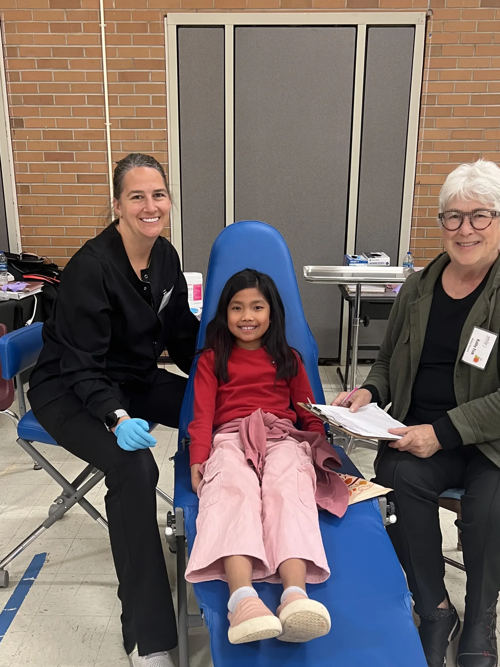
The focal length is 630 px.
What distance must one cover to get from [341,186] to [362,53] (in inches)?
33.0

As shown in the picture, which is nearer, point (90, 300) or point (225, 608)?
point (225, 608)

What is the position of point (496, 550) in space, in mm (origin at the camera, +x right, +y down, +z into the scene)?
(646, 569, 1630)

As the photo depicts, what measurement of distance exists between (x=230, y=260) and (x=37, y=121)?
292 cm

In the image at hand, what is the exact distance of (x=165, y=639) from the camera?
1.65 m

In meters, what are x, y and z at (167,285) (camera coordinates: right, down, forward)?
(-0.28, -0.16, 2.17)

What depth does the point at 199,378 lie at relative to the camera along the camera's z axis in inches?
77.9

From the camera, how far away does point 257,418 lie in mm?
1840

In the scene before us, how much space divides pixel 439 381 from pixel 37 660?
55.9 inches

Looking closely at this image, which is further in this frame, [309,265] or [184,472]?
[309,265]

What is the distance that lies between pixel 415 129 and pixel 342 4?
907 mm

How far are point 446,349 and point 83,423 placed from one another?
1.09 metres

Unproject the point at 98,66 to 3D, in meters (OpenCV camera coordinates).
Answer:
(-0.99, -1.74, 4.27)

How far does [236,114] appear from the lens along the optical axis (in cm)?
439

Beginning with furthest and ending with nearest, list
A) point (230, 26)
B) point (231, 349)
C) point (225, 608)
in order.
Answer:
point (230, 26) → point (231, 349) → point (225, 608)

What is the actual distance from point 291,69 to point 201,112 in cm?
66

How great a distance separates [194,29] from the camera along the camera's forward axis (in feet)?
14.0

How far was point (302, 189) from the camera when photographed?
4.49 metres

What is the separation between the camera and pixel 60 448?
3.38m

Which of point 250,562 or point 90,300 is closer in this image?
point 250,562

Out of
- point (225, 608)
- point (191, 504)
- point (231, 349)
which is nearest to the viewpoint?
point (225, 608)

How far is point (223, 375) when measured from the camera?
1981 mm

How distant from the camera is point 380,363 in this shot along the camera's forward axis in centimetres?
210
